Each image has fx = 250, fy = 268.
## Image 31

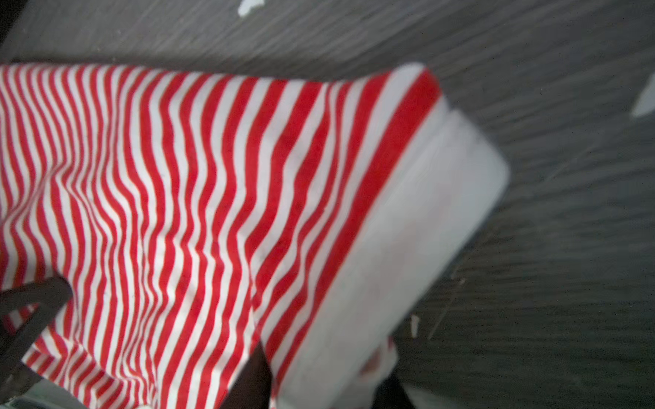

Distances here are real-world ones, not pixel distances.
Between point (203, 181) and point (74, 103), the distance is 8.4 cm.
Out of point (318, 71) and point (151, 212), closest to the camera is point (318, 71).
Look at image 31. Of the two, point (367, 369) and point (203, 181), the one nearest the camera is point (367, 369).
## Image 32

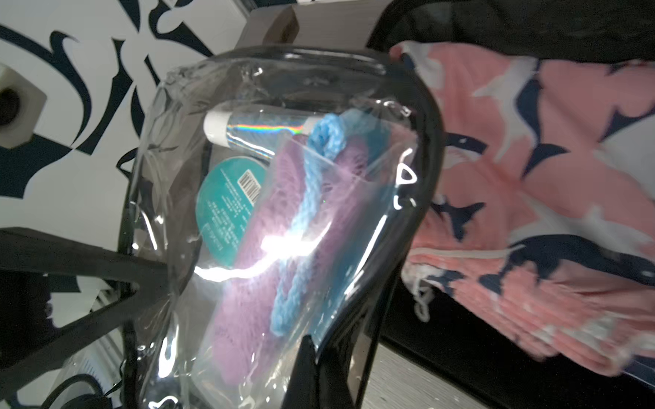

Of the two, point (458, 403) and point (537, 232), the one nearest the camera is point (537, 232).
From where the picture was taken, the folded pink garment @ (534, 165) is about 22.8 cm away.
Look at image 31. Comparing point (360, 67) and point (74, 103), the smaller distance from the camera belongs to point (360, 67).
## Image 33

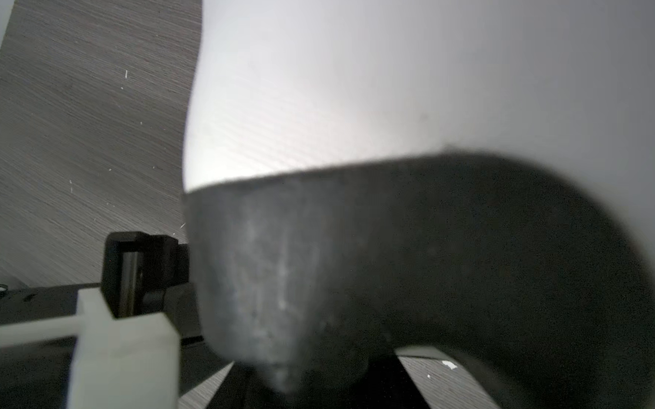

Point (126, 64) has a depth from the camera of 32.4 cm.
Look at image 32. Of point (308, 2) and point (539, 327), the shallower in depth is point (539, 327).
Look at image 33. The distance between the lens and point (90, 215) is 33.2 cm.
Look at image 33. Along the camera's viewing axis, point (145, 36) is 31.9 cm out.
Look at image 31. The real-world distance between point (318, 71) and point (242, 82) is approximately 2.7 cm.
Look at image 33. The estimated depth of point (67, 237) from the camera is 33.9 cm.
